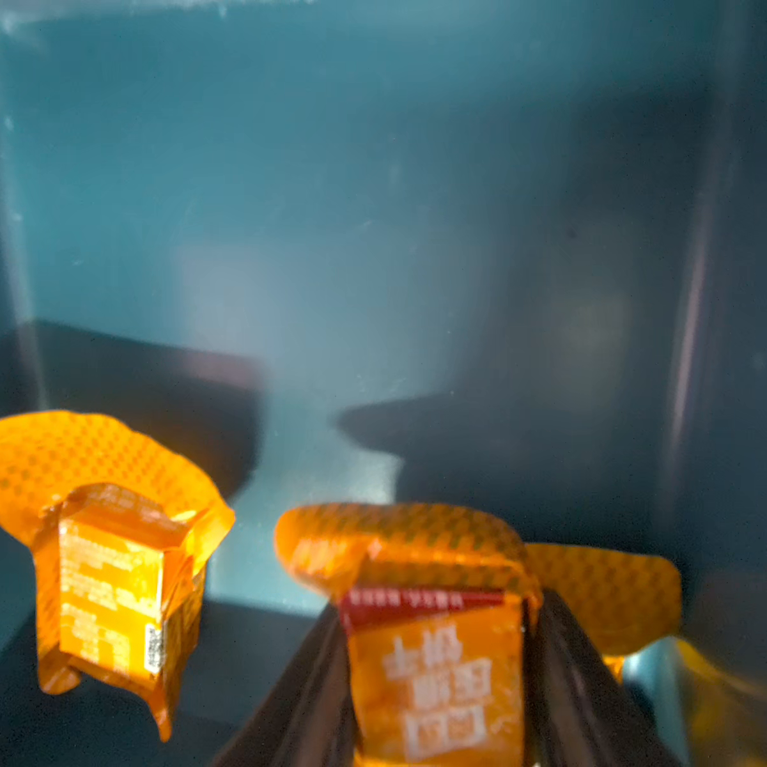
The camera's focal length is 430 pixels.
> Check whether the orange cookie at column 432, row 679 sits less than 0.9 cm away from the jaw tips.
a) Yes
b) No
b)
